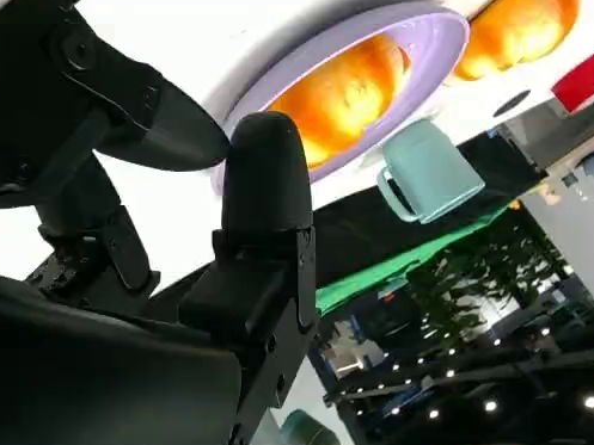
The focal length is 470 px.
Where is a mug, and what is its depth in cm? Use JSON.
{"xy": [435, 179], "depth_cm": 49.1}
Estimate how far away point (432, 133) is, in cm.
50.7
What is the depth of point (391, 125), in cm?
39.4
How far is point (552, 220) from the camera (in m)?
2.524
